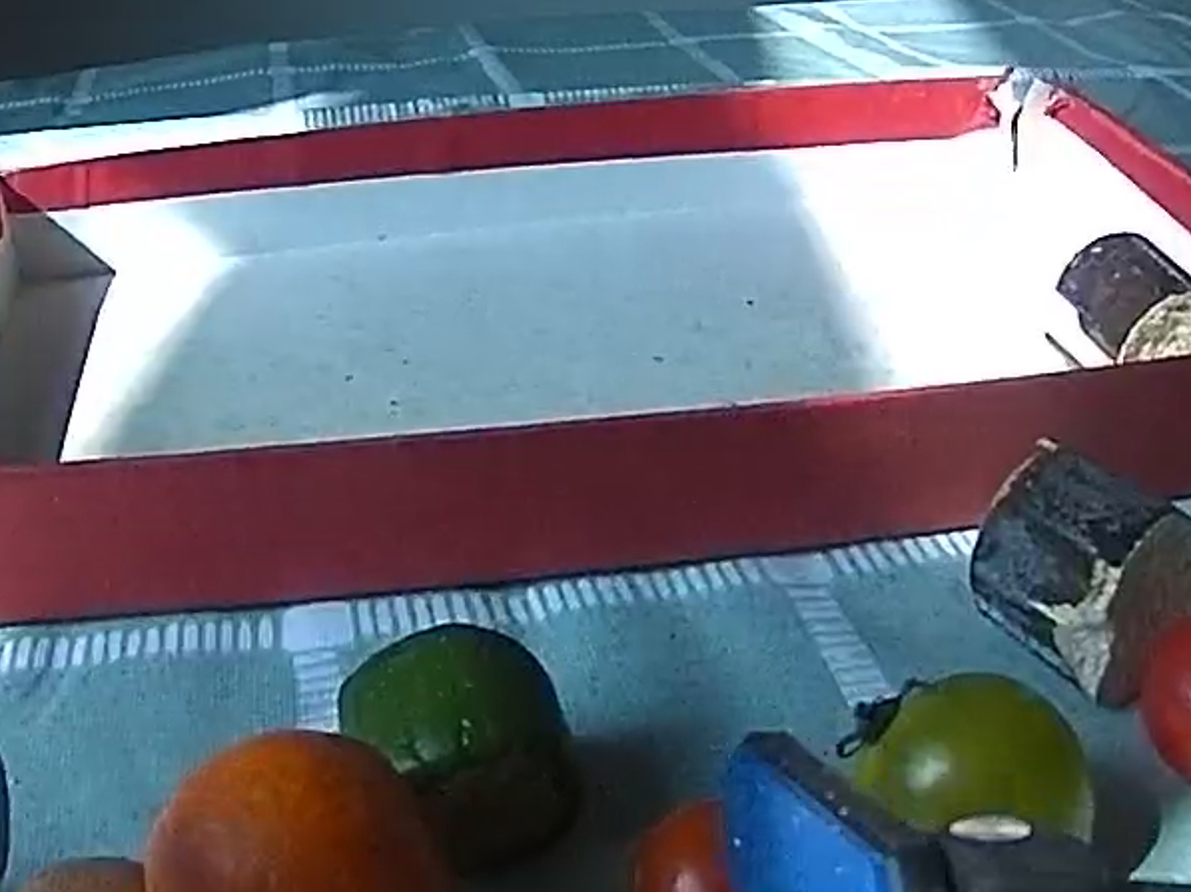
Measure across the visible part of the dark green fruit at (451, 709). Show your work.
Actual span: about 3.7 cm
Edges: (393, 640), (559, 837)
Span in the image = sqrt((559 - 393)^2 + (837 - 640)^2) = 258 px
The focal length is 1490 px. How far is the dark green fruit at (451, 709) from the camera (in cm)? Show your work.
Distance = focal length * actual span / span in the image = 1490 * 3.7 / 258 = 21.4 cm
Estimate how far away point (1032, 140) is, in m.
0.423
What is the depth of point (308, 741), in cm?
17.1
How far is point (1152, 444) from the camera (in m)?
0.261
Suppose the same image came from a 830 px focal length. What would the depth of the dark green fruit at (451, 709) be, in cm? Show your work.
Distance = focal length * actual span / span in the image = 830 * 3.7 / 258 = 11.9 cm
